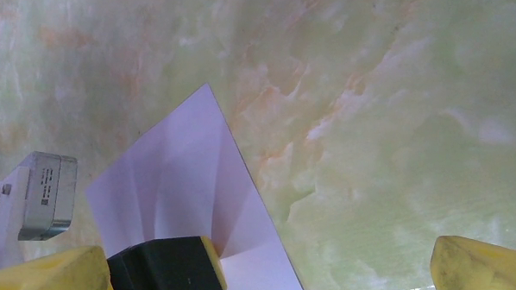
Along the gripper's pointing direction, the paper at (182,181) lies ahead of the fingertips by 13 cm.
With respect to the gripper tips, the lateral displacement of the paper at (182,181) is 6 cm to the left.
